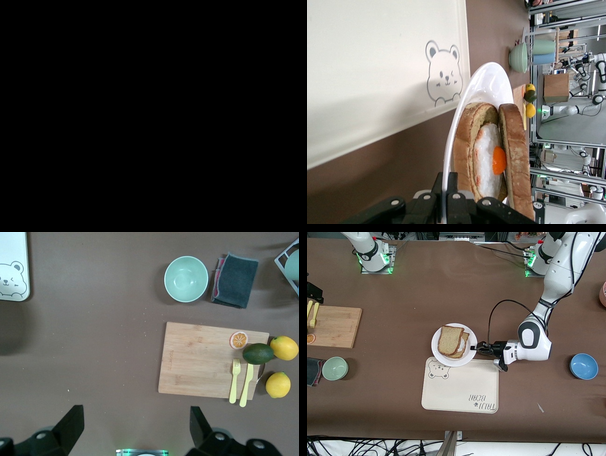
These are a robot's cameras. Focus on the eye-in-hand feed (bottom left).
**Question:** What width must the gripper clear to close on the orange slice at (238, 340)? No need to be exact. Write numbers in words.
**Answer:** Six centimetres

